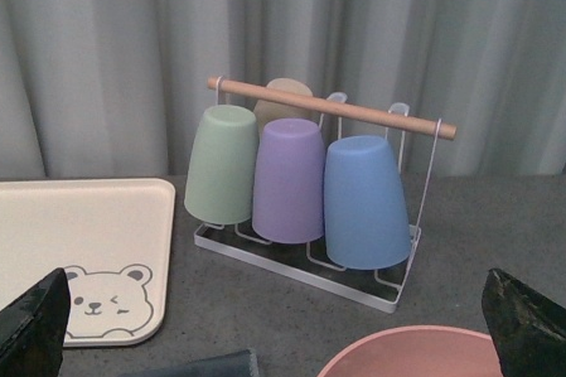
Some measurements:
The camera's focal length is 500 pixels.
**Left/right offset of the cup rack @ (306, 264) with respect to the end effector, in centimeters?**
right: 7.7 cm

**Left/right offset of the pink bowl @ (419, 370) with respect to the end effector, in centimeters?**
right: 12.8 cm

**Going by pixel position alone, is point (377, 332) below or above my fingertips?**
below

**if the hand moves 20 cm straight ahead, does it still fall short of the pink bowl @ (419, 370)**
nope

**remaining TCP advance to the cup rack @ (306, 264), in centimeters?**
33.5 cm

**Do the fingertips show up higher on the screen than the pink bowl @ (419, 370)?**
yep

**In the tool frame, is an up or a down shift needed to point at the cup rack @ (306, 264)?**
down

